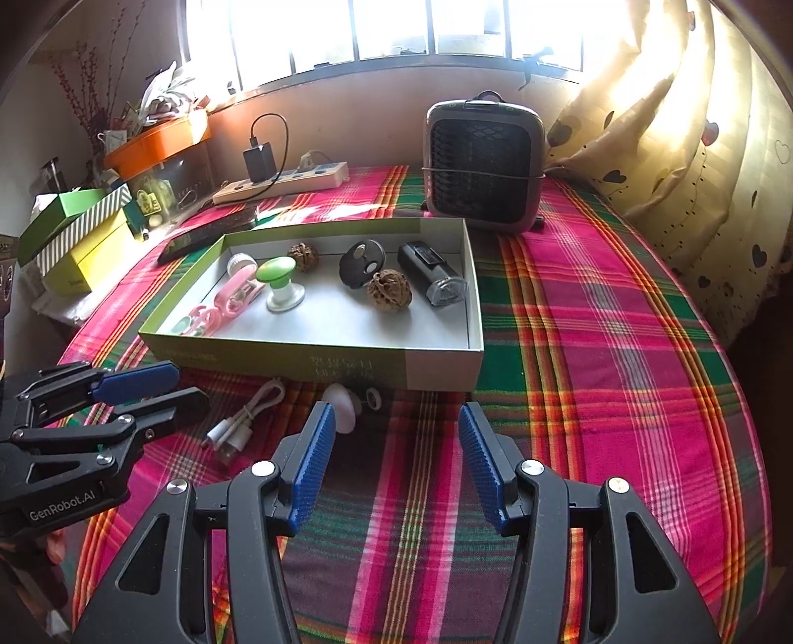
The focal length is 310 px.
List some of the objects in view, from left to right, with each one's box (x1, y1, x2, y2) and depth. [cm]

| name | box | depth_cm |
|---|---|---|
| green cardboard box tray | [139, 218, 484, 391] | 20.4 |
| black smartphone | [158, 206, 257, 266] | 34.4 |
| white USB cable | [204, 379, 285, 465] | 14.4 |
| white power strip | [213, 162, 349, 205] | 41.9 |
| black power adapter | [243, 136, 277, 184] | 42.4 |
| green and white knob | [256, 257, 305, 312] | 22.7 |
| brown walnut | [287, 242, 319, 272] | 24.4 |
| white knob | [322, 383, 356, 434] | 14.4 |
| black round plastic part | [340, 239, 386, 289] | 23.2 |
| brown walnut | [367, 269, 412, 312] | 19.7 |
| gray portable heater | [423, 92, 545, 232] | 23.4 |

